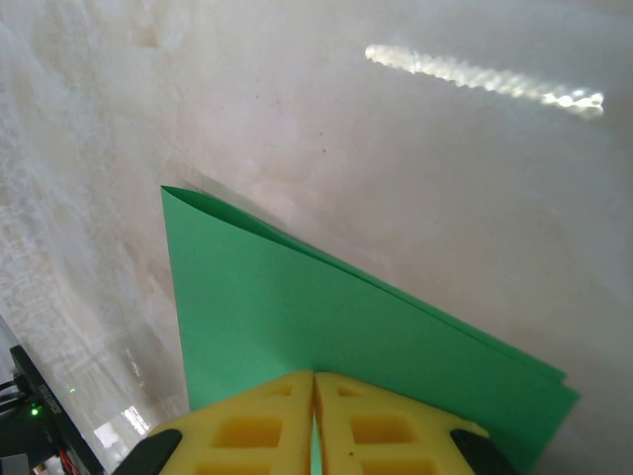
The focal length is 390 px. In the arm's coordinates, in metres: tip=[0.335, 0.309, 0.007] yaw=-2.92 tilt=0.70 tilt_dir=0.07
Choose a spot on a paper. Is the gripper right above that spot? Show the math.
Paper: pixel (298, 317)
Where the gripper would land: (319, 388)
Offset right in the image ≈ -0.004 m
Offset up in the image ≈ 0.020 m
Image right, in the arm's axes = (cos(yaw), sin(yaw)) = (cos(-2.92), sin(-2.92)) = (-0.976, -0.220)
Image up, in the arm's axes = (-sin(yaw), cos(yaw)) = (0.220, -0.976)
Move = offset right * image right + offset up * image up = -0.004 * (-0.976, -0.220) + 0.020 * (0.220, -0.976) = (0.008, -0.019) m
New position = tip + move = (0.335, 0.309) + (0.008, -0.019) = (0.343, 0.290) m
Length of the move = sqrt(0.008^2 + (-0.019)^2) = 0.021 m
Lined up (within 0.02 m)? 0.021 >= 0.02, so no
